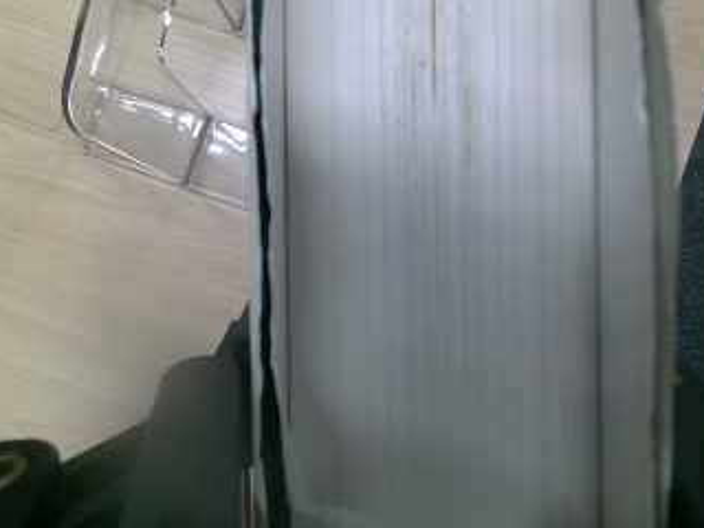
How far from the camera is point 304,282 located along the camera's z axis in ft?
0.211

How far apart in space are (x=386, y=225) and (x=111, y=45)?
0.316m

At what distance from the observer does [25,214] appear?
0.307m

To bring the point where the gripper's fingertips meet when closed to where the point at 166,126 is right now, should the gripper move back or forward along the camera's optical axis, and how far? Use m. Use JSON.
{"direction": "forward", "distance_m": 0.187}

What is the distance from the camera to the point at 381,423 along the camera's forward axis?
64mm

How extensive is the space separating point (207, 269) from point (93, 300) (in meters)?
0.078

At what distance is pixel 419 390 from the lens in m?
0.063

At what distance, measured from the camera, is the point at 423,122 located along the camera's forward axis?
60mm

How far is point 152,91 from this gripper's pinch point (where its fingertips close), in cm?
25.8

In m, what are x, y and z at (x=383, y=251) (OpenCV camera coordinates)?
(0.004, -0.002, 0.062)

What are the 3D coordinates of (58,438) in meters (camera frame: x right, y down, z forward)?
(-0.188, 0.112, 0.306)

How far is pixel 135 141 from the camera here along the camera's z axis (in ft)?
0.987

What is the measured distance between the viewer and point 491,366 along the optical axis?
0.199 feet

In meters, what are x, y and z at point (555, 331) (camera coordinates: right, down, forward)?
(0.025, 0.008, 0.059)

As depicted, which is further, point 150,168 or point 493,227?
point 150,168

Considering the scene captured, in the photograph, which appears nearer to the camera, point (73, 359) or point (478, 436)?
point (478, 436)

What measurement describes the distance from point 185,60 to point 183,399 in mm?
282

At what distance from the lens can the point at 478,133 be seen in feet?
0.195

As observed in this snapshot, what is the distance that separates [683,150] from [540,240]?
283 mm

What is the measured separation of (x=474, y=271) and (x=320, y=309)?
21 millimetres

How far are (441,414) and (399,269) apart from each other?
0.065 feet

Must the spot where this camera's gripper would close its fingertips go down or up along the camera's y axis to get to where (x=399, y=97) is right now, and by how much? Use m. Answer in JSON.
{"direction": "up", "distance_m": 0.028}

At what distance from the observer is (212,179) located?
0.974 ft

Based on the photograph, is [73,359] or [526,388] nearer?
[526,388]

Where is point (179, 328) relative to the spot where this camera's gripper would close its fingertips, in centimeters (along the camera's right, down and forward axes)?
(-11.7, 3.4, 18.7)
